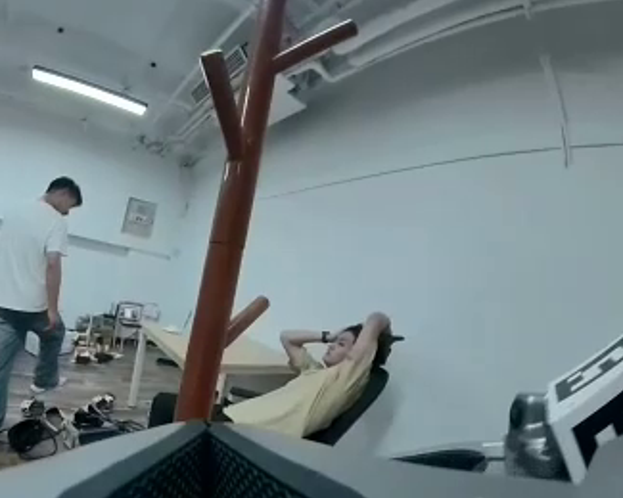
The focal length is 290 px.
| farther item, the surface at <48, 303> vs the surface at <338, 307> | The surface at <338, 307> |
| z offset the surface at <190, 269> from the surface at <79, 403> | 2.23 metres |
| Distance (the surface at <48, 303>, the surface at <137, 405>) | 1.27 metres |
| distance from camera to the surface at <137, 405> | 1.88 metres |
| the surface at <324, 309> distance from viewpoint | 2.21 metres |
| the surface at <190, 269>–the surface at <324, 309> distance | 2.35 metres |
